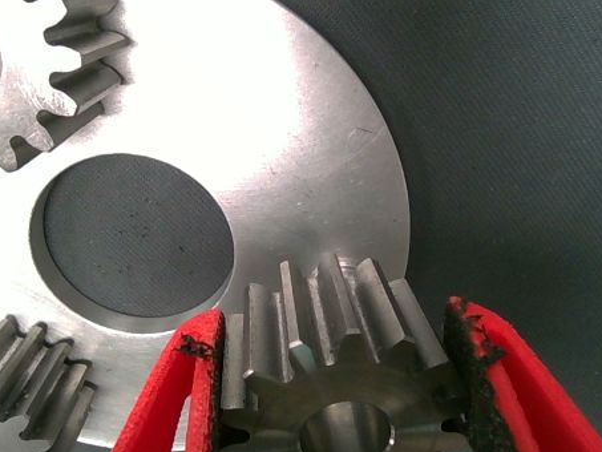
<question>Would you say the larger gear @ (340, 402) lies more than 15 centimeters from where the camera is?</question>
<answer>nope</answer>
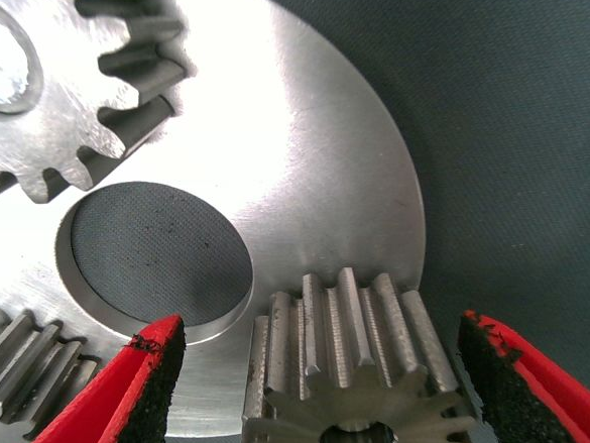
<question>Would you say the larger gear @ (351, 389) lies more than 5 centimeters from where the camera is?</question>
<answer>yep</answer>
